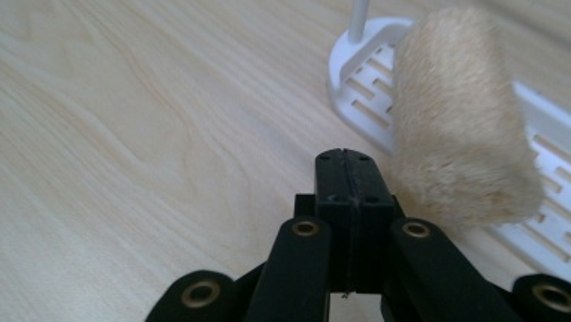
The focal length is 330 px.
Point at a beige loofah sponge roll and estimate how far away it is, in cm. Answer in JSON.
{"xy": [467, 177], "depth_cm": 10.3}
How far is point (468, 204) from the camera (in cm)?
10.9
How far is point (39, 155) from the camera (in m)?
0.157
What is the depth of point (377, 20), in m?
0.170
